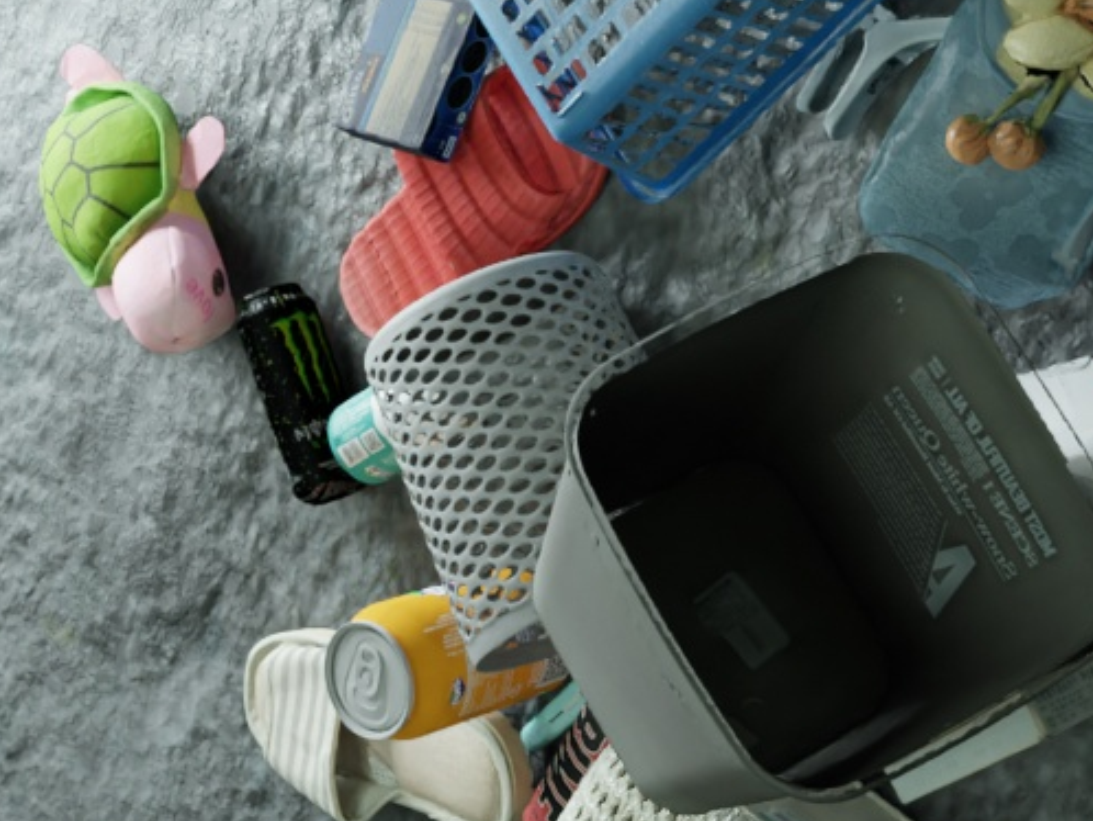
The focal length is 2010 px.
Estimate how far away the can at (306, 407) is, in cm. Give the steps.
Edges: (267, 287), (341, 498)
True span across the line of sight ≈ 14.2 cm
Span in pixels = √((341 - 267)² + (498 - 287)²) = 224 px
Depth = focal length × true span / span in pixels = 2010 × 14.2 / 224 = 127.4 cm
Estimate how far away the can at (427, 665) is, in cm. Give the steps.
Edges: (345, 725), (552, 658)
True span across the line of sight ≈ 12.5 cm
Span in pixels = √((552 - 345)² + (725 - 658)²) = 218 px
Depth = focal length × true span / span in pixels = 2010 × 12.5 / 218 = 115.3 cm
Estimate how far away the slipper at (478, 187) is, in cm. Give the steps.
Edges: (352, 324), (564, 144)
True span across the line of sight ≈ 16.1 cm
Span in pixels = √((564 - 352)² + (324 - 144)²) = 278 px
Depth = focal length × true span / span in pixels = 2010 × 16.1 / 278 = 116.4 cm
